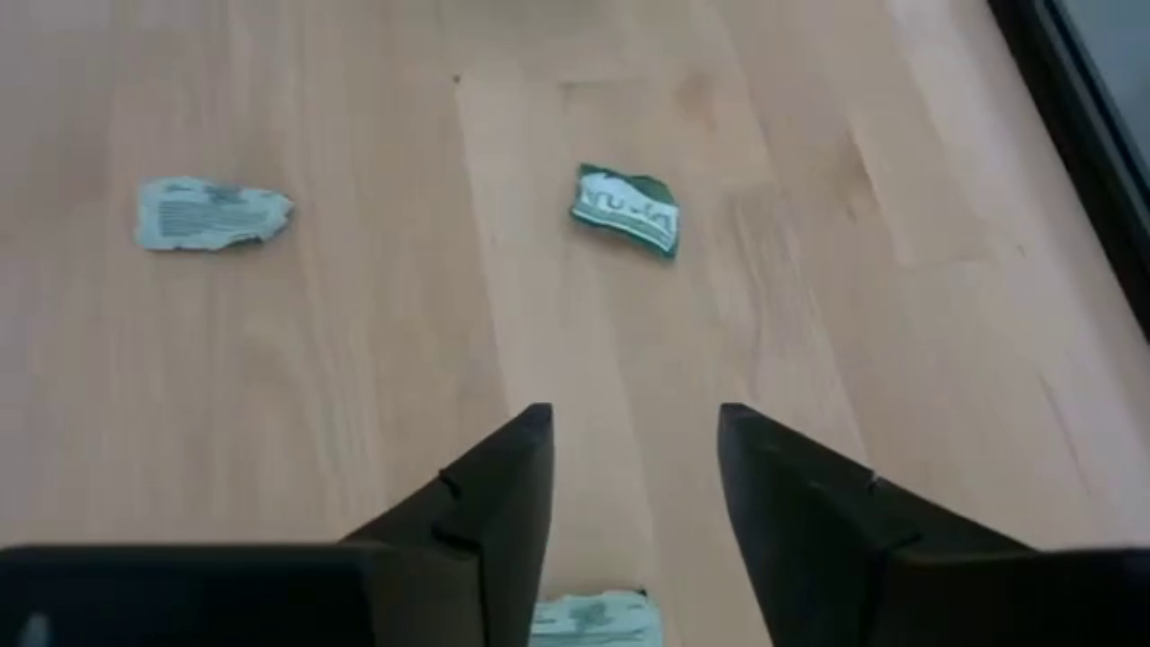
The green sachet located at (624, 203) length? I'd say 4.6cm.
